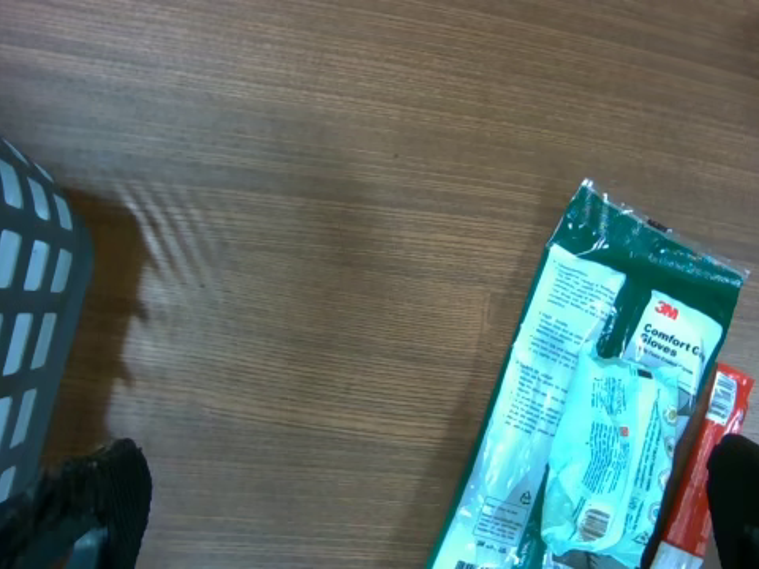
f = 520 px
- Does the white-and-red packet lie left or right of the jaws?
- right
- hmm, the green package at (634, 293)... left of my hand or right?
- right
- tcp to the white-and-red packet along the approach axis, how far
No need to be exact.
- about 0.20 meters
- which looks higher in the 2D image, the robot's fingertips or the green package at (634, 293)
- the green package at (634, 293)
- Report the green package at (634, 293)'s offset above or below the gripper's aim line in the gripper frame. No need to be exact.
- down 0.08 meters
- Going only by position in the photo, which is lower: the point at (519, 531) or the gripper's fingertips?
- the point at (519, 531)
